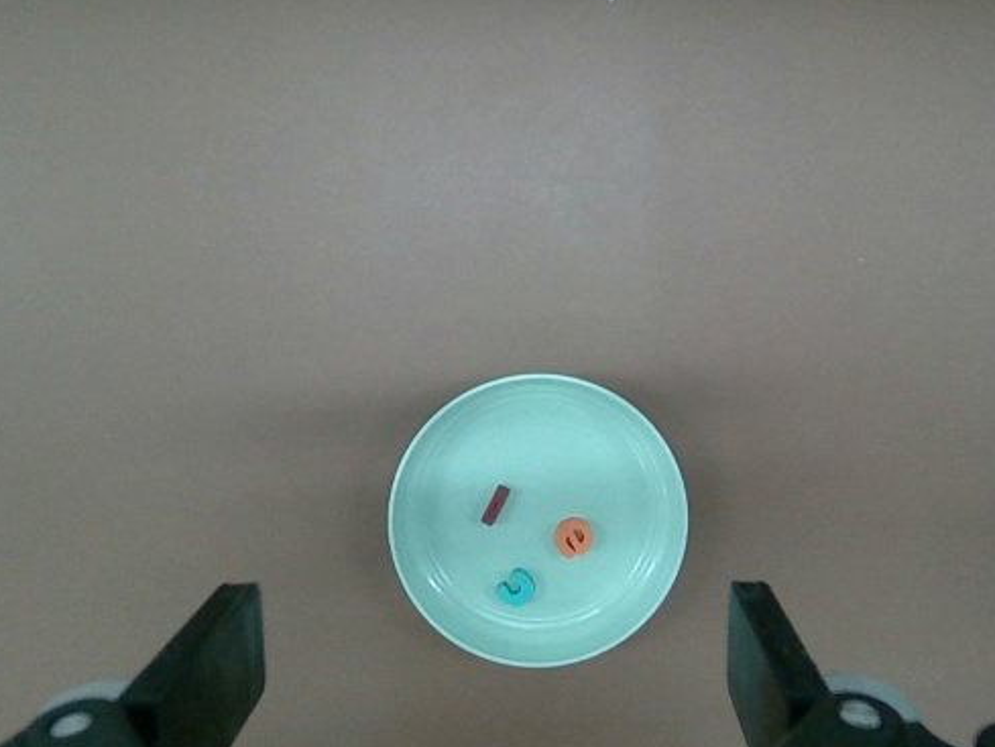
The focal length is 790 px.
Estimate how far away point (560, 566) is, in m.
0.54
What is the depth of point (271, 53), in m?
0.52
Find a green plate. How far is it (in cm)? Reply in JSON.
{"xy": [574, 454], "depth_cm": 53.6}
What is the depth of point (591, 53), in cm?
52.9
